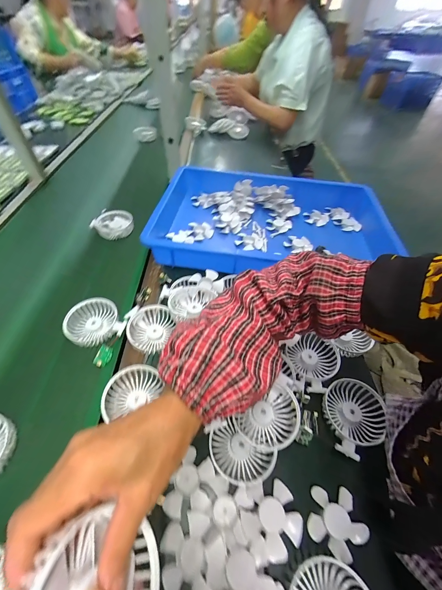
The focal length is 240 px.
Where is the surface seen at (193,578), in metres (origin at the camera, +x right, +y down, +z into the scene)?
(-0.029, 0.301, 0.253)

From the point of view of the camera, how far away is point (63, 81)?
4.016 feet

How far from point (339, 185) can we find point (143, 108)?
1187mm

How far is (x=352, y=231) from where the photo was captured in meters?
0.64

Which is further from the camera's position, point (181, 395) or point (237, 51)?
point (237, 51)

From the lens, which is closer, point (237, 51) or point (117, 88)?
point (237, 51)

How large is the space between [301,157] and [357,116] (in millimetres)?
1381

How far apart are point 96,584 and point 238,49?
1.70 metres

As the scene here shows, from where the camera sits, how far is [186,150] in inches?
44.00

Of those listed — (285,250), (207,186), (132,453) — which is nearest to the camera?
(132,453)

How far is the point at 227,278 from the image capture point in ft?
1.67

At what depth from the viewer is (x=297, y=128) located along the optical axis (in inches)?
41.63

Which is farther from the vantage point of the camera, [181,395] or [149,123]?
[149,123]

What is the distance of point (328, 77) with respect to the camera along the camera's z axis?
880 mm

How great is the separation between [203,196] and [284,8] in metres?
0.86

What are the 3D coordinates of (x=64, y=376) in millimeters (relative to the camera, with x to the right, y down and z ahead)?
(-355, 185, 539)

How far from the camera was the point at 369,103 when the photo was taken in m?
2.10

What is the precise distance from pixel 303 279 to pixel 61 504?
0.900ft

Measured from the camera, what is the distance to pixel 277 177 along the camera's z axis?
678mm

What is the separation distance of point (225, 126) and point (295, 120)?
0.30 meters

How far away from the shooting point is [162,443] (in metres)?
0.17

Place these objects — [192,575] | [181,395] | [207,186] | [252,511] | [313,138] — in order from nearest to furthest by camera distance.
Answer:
[181,395] < [192,575] < [252,511] < [207,186] < [313,138]

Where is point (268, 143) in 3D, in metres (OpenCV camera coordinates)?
(0.219, -0.700, 1.100)
